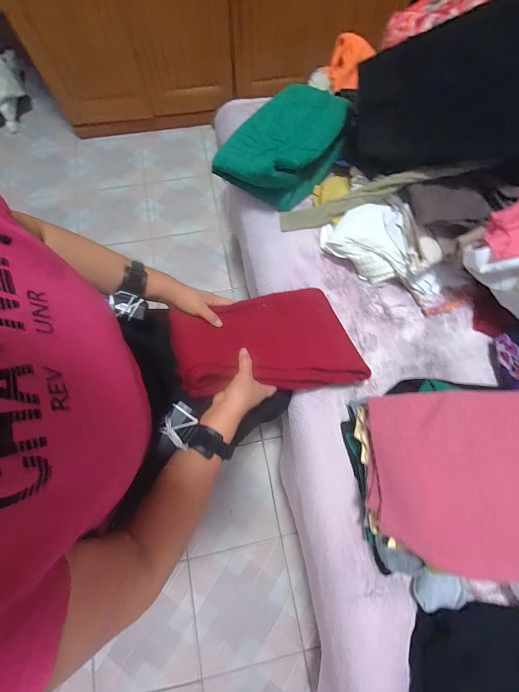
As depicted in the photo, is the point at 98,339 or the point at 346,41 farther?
the point at 346,41

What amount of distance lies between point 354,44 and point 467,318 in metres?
0.704

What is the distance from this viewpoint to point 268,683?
0.782m

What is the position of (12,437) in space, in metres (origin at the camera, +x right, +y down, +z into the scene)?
(-0.163, 0.061, 0.188)

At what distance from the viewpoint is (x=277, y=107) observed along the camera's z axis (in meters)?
0.681

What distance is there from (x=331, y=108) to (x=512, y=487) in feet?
2.621

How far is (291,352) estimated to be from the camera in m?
0.518

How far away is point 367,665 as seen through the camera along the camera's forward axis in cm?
47.1

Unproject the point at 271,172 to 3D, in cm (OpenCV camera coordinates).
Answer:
(2.4, -36.1, 59.0)

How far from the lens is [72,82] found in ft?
3.847

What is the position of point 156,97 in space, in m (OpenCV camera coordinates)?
(-0.451, -1.093, 1.248)

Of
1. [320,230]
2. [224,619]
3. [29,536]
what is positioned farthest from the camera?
[224,619]

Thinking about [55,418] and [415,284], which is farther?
[415,284]

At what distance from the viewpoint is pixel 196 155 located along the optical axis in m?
1.339

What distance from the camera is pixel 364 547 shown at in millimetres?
505

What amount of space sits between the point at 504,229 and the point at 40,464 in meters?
0.717

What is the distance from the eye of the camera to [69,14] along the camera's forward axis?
1049 millimetres

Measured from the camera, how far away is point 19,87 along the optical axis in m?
1.356

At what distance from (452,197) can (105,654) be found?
4.677ft

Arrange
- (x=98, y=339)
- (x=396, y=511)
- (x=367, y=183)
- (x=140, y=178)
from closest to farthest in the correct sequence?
(x=98, y=339) < (x=396, y=511) < (x=367, y=183) < (x=140, y=178)

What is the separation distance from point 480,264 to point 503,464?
344 millimetres

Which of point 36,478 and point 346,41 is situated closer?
point 36,478

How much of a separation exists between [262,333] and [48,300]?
338mm
